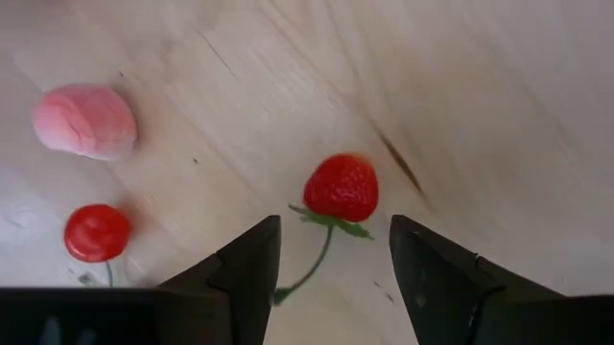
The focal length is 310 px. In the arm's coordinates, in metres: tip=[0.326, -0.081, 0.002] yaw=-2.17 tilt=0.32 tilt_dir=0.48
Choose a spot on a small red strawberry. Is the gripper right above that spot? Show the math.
Small red strawberry: at (342, 187)
Going straight down, the gripper lands at: (343, 222)
Offset right in the image ≈ 0.003 m
Offset up in the image ≈ 0.018 m
Image right, in the arm's axes = (cos(yaw), sin(yaw)) = (cos(-2.17), sin(-2.17)) = (-0.564, -0.826)
Image up, in the arm's axes = (-sin(yaw), cos(yaw)) = (0.826, -0.564)
Move = offset right * image right + offset up * image up = 0.003 * (-0.564, -0.826) + 0.018 * (0.826, -0.564) = (0.013, -0.013) m
Target = tip + move = (0.326, -0.081) + (0.013, -0.013) = (0.339, -0.094) m
Length of the move = sqrt(0.013^2 + (-0.013)^2) = 0.018 m
Lined up (within 0.02 m)? 0.018 < 0.02, so yes
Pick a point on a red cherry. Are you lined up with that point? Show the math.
Red cherry: at (96, 231)
Going straight down, the gripper lands at: (343, 222)
Offset right in the image ≈ -0.101 m
Offset up in the image ≈ -0.008 m
Image right, in the arm's axes = (cos(yaw), sin(yaw)) = (cos(-2.17), sin(-2.17)) = (-0.564, -0.826)
Image up, in the arm's axes = (-sin(yaw), cos(yaw)) = (0.826, -0.564)
Move = offset right * image right + offset up * image up = -0.101 * (-0.564, -0.826) + (-0.008) * (0.826, -0.564) = (0.050, 0.088) m
Target = tip + move = (0.326, -0.081) + (0.050, 0.088) = (0.376, 0.007) m
Length of the move = sqrt(0.050^2 + 0.088^2) = 0.101 m
Lined up (within 0.02 m)? 0.101 >= 0.02, so no
